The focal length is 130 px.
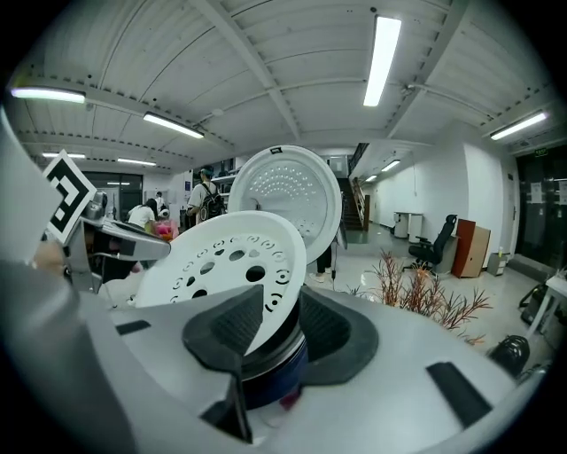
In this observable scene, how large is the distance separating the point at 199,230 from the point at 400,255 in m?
3.403

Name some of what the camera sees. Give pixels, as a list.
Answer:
- tray (222,267)

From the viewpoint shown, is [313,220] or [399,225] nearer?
[313,220]

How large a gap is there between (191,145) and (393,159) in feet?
19.938

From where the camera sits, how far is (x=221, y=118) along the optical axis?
2111mm

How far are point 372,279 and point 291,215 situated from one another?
212.2cm

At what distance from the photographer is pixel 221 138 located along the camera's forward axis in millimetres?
2937

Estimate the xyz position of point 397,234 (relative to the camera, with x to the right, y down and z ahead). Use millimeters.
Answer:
(3347, 350, 3202)

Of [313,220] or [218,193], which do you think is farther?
[218,193]

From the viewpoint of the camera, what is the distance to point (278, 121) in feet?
7.708

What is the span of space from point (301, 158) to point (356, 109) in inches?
107.66

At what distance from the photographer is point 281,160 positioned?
0.905 ft

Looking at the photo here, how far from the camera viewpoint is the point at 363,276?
5.941ft

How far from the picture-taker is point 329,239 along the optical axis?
0.763 ft

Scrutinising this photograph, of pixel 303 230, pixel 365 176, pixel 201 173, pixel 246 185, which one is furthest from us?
pixel 365 176

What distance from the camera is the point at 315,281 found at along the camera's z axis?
1799mm

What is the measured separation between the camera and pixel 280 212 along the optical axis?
0.287m

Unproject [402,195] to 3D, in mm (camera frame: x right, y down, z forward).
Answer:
(3813, -860, 3374)
